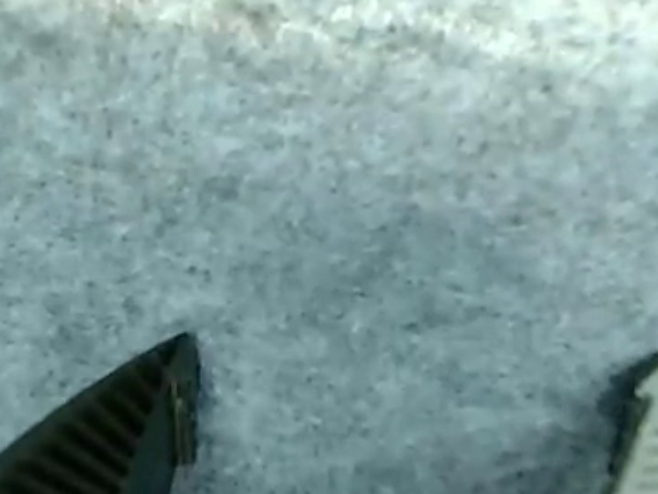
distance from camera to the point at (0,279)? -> Looks like 10.8 cm.
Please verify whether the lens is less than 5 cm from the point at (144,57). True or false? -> false
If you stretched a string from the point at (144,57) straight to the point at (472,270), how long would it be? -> Straight line: 5.1 cm.
